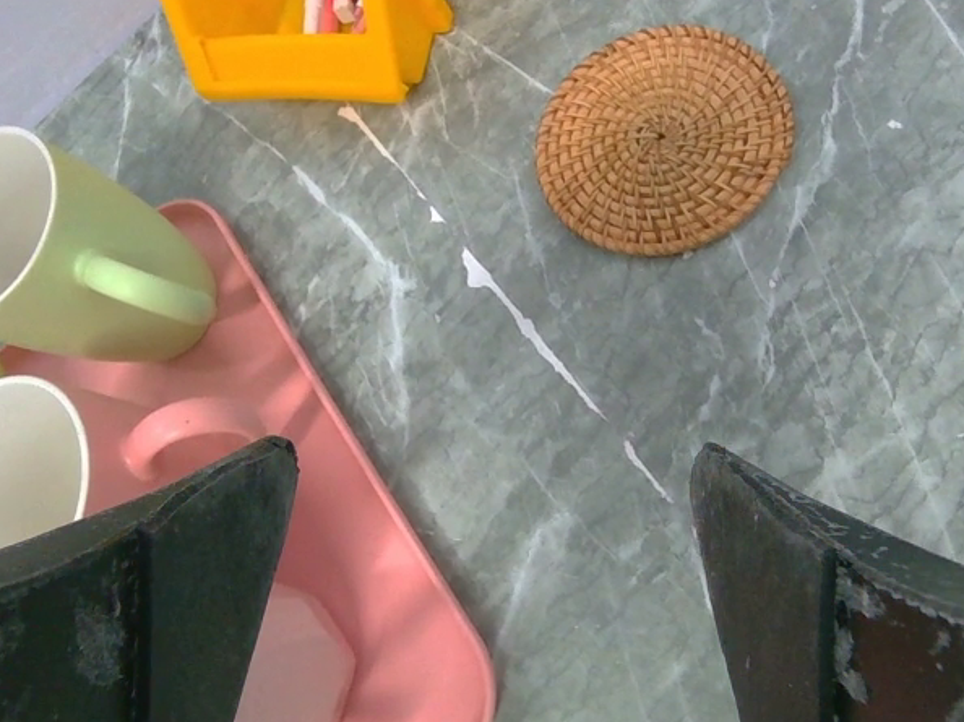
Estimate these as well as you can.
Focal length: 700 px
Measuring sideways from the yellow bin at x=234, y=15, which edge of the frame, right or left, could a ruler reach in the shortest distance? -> Left
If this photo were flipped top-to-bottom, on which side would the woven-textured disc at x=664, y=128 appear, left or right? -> Right
